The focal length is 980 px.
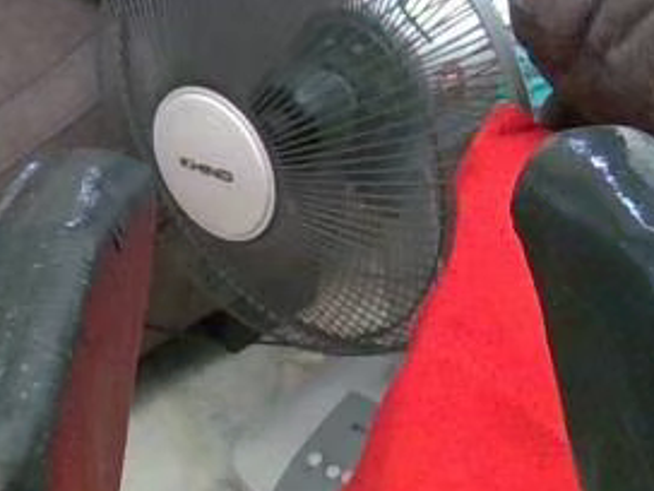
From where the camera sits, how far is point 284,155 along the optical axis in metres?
0.586

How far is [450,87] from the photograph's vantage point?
1.777ft

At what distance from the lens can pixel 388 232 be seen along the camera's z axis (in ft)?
1.947

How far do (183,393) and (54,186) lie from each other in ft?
3.044

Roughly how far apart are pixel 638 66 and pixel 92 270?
0.361 m

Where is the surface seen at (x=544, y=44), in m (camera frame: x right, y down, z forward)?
(0.097, -0.090, 0.432)

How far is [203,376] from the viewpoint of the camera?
1013 mm

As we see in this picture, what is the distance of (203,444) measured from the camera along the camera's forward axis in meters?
0.941

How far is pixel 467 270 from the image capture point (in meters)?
0.449

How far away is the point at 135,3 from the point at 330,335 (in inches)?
9.95

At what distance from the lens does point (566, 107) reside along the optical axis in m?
0.449

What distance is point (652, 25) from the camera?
0.388 m

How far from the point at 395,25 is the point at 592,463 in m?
0.474

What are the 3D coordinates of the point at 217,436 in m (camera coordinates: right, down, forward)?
(-0.106, 0.180, 0.947)

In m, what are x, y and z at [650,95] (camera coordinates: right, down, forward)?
(0.131, -0.062, 0.398)

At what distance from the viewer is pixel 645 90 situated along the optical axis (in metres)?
0.399

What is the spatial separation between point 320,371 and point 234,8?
444 mm

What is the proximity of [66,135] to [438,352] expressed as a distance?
15.87 inches
